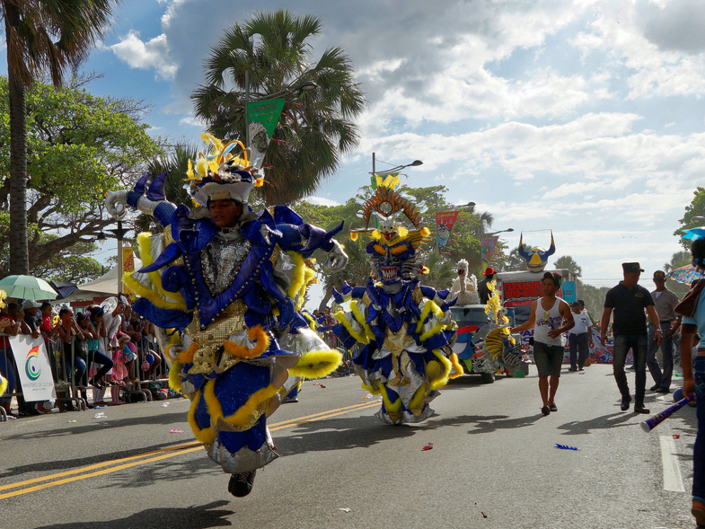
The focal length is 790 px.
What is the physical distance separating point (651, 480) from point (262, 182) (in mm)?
3740

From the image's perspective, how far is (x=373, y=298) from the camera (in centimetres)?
1018

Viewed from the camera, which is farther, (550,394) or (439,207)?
(439,207)

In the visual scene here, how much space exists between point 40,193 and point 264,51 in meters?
9.54

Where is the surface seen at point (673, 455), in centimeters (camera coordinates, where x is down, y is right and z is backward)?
(177, 289, -769)

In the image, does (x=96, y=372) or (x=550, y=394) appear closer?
(x=550, y=394)

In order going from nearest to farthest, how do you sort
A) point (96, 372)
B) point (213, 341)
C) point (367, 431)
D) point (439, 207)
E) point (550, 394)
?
point (213, 341)
point (367, 431)
point (550, 394)
point (96, 372)
point (439, 207)

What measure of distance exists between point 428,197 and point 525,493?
218ft

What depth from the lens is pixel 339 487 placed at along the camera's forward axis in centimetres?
579

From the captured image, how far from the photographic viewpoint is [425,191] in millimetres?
71498

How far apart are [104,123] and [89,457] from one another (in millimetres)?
23044

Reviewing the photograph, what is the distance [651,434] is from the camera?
928 cm

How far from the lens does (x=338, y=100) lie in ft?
83.3

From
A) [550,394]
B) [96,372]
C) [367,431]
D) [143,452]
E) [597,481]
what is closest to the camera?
[597,481]

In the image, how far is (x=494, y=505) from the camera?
5.28 metres

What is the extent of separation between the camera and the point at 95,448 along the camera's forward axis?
7786mm

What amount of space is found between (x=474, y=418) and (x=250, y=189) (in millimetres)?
6483

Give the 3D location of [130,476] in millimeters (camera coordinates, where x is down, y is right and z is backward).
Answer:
(1724, -1802, -6158)

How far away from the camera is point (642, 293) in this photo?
12137 millimetres

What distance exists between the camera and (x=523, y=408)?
40.4ft

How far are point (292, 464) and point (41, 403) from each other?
7.33m

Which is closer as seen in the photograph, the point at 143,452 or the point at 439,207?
the point at 143,452

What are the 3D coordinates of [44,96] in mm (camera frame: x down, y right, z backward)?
(-6034, -11050, -27305)
